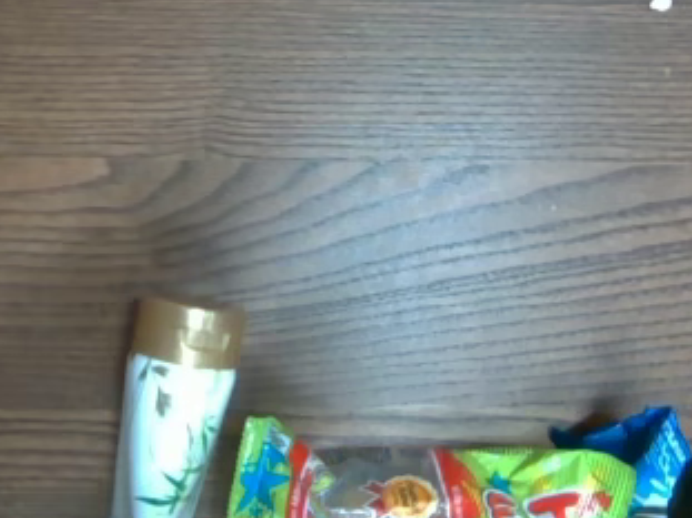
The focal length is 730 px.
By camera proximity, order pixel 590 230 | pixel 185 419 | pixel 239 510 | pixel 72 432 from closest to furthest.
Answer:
pixel 185 419 → pixel 239 510 → pixel 72 432 → pixel 590 230

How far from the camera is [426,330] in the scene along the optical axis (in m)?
0.359

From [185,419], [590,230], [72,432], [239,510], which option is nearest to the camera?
[185,419]

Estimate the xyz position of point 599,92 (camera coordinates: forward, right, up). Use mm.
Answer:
(372, 126, 84)

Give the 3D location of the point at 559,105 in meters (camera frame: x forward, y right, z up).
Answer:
(0.370, 0.105, 0.077)

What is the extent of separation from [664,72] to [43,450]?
359 mm

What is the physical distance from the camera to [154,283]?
1.135 ft

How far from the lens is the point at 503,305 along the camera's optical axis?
1.191 ft

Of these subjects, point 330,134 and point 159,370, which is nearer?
point 159,370

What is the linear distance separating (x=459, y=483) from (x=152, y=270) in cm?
17.2

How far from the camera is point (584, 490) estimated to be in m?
0.319

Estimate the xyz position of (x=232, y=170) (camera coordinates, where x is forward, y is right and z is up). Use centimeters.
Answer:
(35.2, -5.7, 4.4)

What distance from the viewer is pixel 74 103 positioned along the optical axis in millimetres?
345

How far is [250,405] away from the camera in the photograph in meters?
0.348

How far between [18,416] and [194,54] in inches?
7.75

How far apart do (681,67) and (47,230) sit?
327 millimetres

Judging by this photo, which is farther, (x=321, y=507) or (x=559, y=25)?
(x=559, y=25)

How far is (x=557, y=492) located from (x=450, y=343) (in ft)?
0.266

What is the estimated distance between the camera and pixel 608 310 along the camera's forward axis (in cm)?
36.8

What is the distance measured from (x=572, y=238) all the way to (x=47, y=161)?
26.2 cm

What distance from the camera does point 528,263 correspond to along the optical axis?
36.5 cm

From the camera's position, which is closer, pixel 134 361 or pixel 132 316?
pixel 134 361

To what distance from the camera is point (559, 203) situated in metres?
0.368
